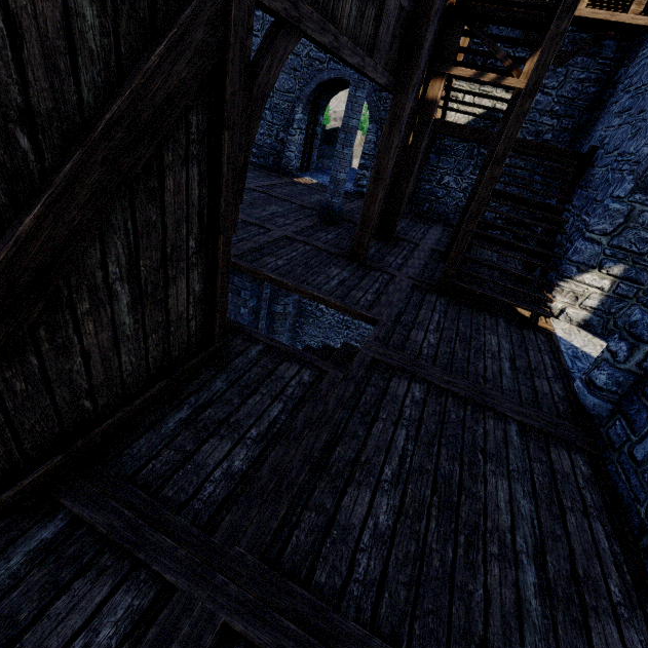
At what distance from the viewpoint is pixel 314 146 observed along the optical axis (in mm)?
15107

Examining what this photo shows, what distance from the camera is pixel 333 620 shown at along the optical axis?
76.3 inches

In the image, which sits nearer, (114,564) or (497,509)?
(114,564)

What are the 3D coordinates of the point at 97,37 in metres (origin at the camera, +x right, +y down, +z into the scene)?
(-1.05, -1.32, 1.52)

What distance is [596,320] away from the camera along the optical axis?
254 inches

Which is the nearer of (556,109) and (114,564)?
(114,564)

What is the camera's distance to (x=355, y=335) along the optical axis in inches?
652

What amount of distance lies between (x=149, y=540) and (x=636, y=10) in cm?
1498

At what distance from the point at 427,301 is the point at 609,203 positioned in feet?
11.3

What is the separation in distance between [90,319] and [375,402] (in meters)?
2.71

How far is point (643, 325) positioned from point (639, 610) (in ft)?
8.55

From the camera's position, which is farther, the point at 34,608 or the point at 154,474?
the point at 154,474

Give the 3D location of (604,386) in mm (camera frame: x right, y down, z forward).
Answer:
(3235, 724, 3809)

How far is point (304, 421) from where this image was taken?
314 centimetres

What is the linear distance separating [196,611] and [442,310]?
537cm

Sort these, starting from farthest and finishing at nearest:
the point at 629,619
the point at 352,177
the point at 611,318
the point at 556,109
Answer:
the point at 352,177, the point at 556,109, the point at 611,318, the point at 629,619

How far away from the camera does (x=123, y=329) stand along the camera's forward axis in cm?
231

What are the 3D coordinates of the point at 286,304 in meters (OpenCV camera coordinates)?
(-0.78, -0.40, 6.67)

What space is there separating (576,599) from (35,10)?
4.50 meters

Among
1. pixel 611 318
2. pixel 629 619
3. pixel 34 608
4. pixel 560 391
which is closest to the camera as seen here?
pixel 34 608

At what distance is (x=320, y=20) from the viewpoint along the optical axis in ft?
9.47

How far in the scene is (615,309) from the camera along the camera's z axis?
6.24 metres

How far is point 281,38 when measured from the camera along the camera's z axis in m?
2.58
